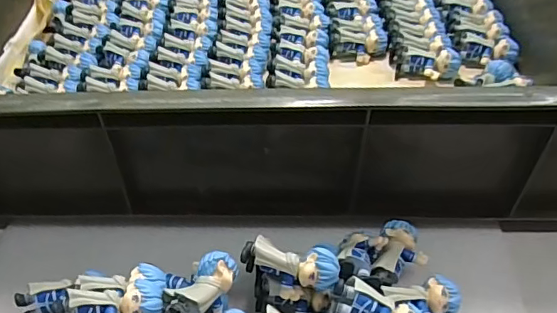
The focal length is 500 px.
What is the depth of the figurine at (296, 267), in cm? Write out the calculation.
Edge pixels: (240, 258), (339, 277)
True size ≈ 6.7 cm
Size in pixels = √((339 − 240)² + (277 − 258)²) = 101 px
Depth = focal length × true size ÷ size in pixels = 500 × 6.7 ÷ 101 = 33.2 cm
